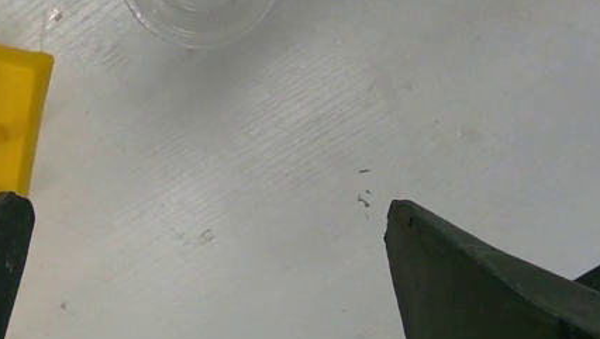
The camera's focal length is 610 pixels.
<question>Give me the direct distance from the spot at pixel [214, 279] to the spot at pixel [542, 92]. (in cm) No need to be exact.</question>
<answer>19</answer>
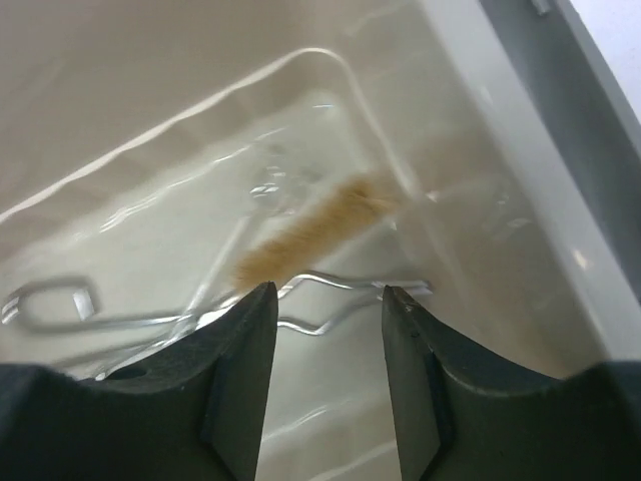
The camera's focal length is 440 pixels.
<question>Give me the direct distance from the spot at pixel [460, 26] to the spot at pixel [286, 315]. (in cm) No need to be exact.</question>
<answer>18</answer>
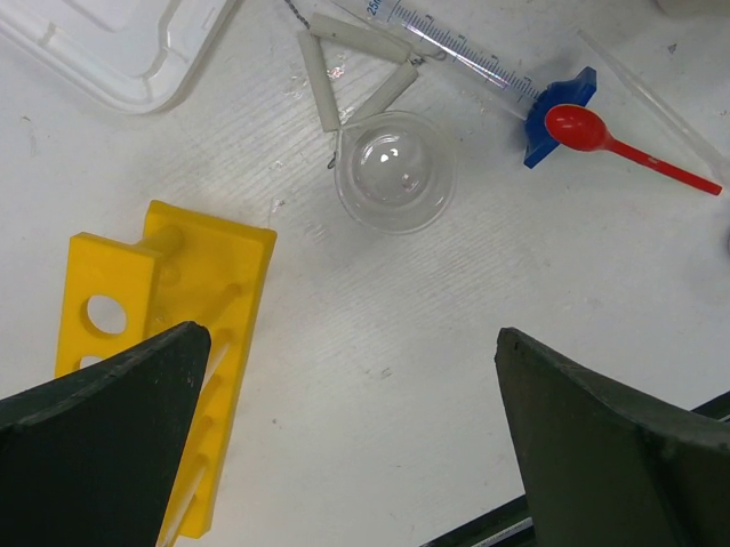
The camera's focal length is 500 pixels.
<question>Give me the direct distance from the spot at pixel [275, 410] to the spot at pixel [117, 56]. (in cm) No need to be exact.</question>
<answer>24</answer>
